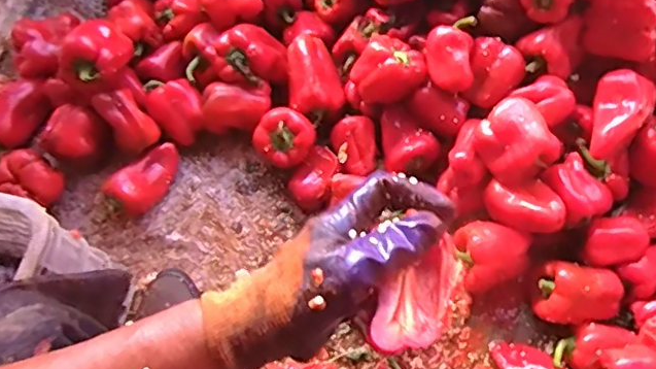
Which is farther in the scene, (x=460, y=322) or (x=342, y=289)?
(x=460, y=322)

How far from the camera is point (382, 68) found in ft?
2.643

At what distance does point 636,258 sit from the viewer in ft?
2.563

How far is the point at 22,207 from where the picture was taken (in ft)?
1.940

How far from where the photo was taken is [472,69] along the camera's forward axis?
0.814 metres

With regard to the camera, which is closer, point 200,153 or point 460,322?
point 460,322

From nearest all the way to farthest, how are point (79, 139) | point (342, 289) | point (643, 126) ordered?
point (342, 289) → point (643, 126) → point (79, 139)

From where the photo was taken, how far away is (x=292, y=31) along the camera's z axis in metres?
0.934

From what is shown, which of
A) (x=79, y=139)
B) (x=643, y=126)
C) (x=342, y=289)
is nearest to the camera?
(x=342, y=289)

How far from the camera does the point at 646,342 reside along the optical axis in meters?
0.733

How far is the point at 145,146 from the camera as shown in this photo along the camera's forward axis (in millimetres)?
859

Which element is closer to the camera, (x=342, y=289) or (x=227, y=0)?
(x=342, y=289)

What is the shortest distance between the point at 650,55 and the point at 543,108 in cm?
16.3

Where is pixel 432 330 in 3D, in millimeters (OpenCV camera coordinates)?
(61, 86, 340)

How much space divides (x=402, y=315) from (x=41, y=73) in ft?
2.642

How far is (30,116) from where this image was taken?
2.976 ft

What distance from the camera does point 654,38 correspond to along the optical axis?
754mm

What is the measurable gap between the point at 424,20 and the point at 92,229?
0.589 meters

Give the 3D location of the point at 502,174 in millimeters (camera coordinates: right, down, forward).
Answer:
(238, -13, 774)

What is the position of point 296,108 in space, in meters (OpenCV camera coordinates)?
(-0.047, -0.113, 0.863)

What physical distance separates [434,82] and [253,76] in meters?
0.267

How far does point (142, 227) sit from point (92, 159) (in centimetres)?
14.6
